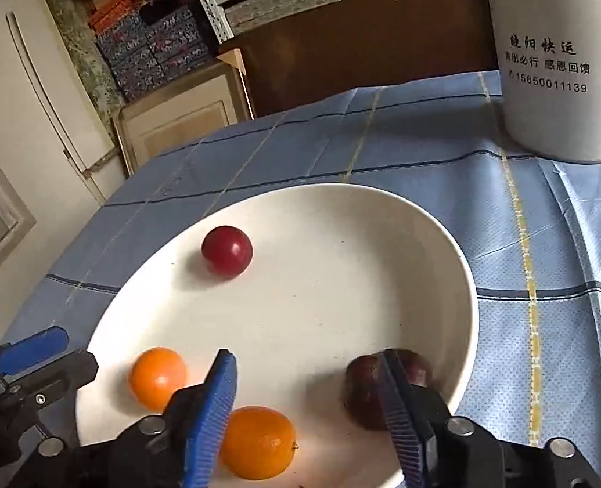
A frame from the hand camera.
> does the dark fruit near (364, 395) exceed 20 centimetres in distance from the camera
nope
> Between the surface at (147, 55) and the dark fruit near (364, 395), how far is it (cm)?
Best guess: 155.5 centimetres.
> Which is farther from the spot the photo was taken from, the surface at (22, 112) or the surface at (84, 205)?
Farther: the surface at (84, 205)
